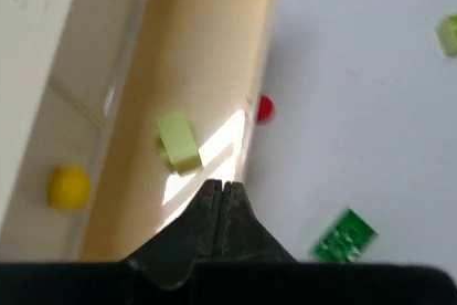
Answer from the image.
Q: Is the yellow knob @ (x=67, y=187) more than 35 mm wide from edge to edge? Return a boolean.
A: False
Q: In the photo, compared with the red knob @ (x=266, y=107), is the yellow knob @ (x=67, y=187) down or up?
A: Down
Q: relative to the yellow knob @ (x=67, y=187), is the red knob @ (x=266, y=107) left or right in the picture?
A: Right
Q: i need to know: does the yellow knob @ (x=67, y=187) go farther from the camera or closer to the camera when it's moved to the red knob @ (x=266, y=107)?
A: Farther
